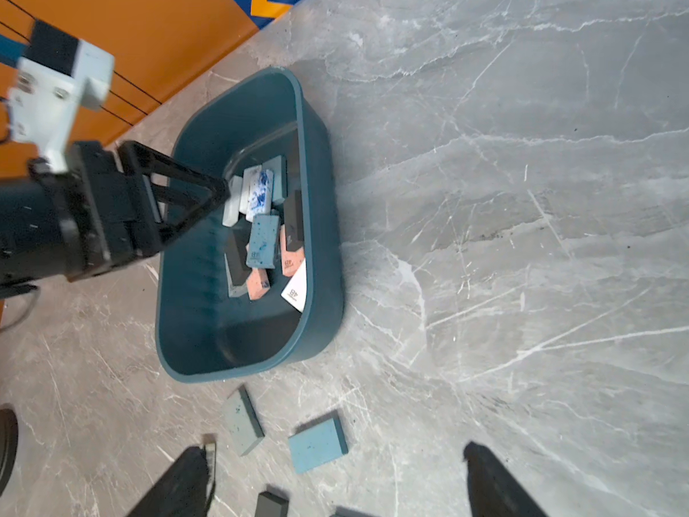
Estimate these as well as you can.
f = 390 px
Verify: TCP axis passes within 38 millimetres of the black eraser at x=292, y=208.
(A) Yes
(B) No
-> (B) No
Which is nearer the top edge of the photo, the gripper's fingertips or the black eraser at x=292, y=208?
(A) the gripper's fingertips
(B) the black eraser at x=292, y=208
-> (B) the black eraser at x=292, y=208
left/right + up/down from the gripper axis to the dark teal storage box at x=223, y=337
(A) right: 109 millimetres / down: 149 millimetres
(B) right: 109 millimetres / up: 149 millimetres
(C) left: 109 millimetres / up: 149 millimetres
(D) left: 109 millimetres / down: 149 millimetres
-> (D) left: 109 millimetres / down: 149 millimetres
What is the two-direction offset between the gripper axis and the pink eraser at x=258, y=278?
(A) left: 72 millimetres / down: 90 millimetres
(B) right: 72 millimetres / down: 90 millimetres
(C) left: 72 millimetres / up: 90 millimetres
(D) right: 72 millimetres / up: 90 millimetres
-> (A) left: 72 millimetres / down: 90 millimetres
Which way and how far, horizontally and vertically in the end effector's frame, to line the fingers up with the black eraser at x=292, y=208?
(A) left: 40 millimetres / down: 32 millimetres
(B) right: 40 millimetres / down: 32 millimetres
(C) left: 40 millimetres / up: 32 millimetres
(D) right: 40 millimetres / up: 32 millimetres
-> (A) left: 40 millimetres / down: 32 millimetres
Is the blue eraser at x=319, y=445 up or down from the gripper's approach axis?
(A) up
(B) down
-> (B) down
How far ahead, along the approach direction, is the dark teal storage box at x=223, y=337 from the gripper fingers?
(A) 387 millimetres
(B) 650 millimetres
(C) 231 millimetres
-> (C) 231 millimetres
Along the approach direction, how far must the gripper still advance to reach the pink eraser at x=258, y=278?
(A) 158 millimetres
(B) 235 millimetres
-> (B) 235 millimetres
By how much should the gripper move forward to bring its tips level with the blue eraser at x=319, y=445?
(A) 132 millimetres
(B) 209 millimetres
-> (A) 132 millimetres
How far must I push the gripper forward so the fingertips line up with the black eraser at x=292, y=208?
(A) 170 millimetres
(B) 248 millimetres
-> (B) 248 millimetres
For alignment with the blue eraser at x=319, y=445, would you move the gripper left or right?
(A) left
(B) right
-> (A) left
